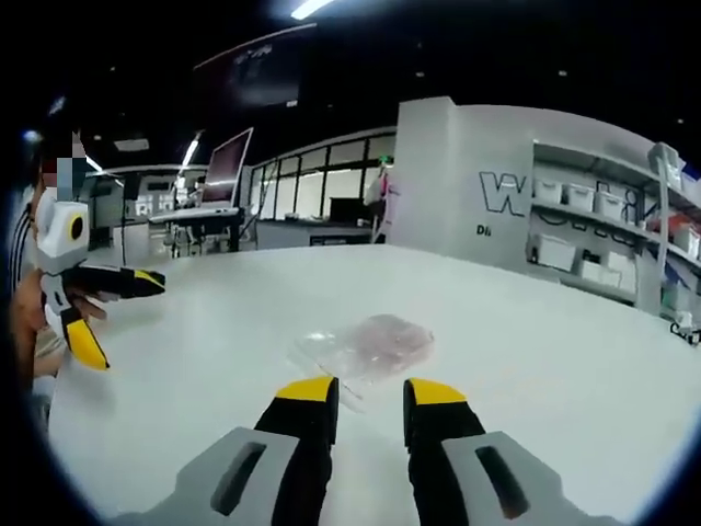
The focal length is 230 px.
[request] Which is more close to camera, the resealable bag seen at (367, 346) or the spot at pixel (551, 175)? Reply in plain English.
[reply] The nearer to the camera, of the resealable bag seen at (367, 346) and the spot at pixel (551, 175), is the resealable bag seen at (367, 346).
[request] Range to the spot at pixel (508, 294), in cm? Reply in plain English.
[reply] The depth of the spot at pixel (508, 294) is 50.2 centimetres.
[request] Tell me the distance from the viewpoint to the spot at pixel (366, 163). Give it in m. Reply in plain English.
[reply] In this image, the depth of the spot at pixel (366, 163) is roughly 3.856 metres.
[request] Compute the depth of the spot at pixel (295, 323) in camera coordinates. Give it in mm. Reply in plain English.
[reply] The spot at pixel (295, 323) has a depth from the camera of 271 millimetres.
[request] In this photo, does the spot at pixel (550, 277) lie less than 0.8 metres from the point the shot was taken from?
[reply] no
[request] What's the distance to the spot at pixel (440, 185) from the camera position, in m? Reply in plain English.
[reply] The camera sees the spot at pixel (440, 185) at a depth of 2.502 metres.
